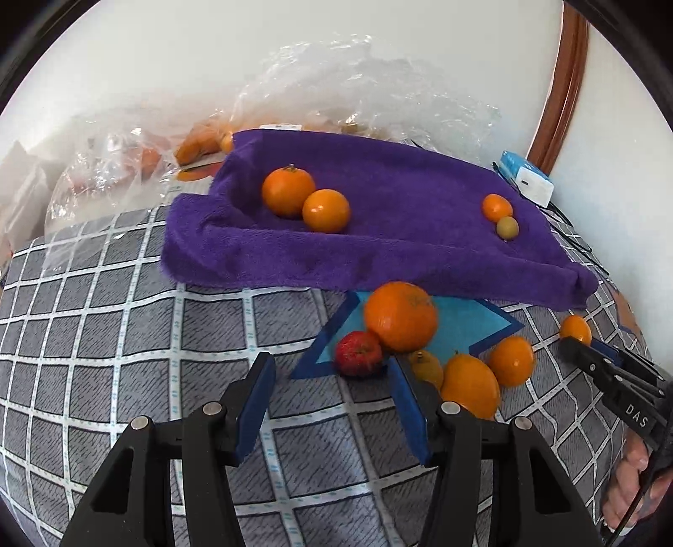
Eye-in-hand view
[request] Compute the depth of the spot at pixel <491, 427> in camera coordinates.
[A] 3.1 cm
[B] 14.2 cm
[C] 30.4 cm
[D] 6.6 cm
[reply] [D] 6.6 cm
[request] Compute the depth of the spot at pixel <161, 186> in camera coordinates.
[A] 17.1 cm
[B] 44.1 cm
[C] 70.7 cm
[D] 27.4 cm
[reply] [A] 17.1 cm
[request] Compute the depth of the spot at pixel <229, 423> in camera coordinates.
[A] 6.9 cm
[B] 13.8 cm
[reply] [A] 6.9 cm
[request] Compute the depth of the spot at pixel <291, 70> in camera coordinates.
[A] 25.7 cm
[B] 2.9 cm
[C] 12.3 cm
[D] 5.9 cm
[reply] [A] 25.7 cm
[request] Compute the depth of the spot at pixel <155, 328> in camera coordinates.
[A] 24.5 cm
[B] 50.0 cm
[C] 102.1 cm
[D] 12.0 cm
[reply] [D] 12.0 cm
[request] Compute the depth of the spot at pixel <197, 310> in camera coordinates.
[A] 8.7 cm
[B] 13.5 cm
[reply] [B] 13.5 cm
